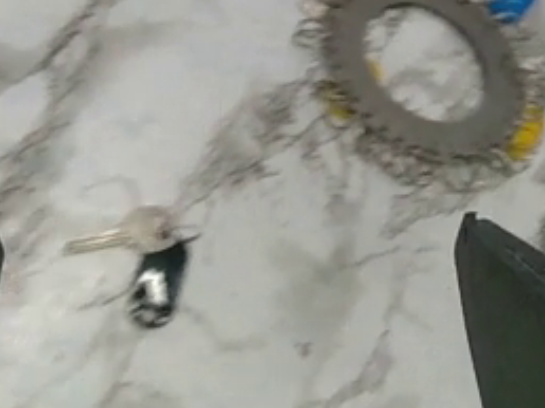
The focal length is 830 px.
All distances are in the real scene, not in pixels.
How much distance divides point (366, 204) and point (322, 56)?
3.68 inches

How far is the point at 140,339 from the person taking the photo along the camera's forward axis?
385mm

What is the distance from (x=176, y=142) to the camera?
430 mm

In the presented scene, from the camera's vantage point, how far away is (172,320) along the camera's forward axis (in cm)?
39.4

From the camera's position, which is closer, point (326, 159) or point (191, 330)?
point (191, 330)

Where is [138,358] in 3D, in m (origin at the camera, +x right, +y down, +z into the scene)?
(-0.061, 0.069, 0.382)

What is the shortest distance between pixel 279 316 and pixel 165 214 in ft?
0.25

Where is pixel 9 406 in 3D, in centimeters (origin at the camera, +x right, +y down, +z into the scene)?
(-11.1, 8.5, 35.5)

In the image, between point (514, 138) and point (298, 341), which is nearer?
point (298, 341)

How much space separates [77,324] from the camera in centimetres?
37.8

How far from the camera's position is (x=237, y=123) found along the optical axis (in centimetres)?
44.8

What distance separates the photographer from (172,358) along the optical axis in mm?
388

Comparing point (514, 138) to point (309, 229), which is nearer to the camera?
point (309, 229)

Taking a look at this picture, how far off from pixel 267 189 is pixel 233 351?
8.9cm

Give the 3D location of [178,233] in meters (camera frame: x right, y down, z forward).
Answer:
(-0.046, 0.014, 0.411)

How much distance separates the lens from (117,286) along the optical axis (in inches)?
15.40

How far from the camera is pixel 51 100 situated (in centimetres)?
41.4

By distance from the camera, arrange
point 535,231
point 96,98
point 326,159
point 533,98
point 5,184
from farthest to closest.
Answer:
1. point 533,98
2. point 535,231
3. point 326,159
4. point 96,98
5. point 5,184

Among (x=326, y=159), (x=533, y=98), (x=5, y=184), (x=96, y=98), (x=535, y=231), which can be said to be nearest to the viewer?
(x=5, y=184)

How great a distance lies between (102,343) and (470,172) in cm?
23.7

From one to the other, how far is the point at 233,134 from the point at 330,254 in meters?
0.08

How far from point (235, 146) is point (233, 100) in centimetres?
2.8

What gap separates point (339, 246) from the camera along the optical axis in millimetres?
441
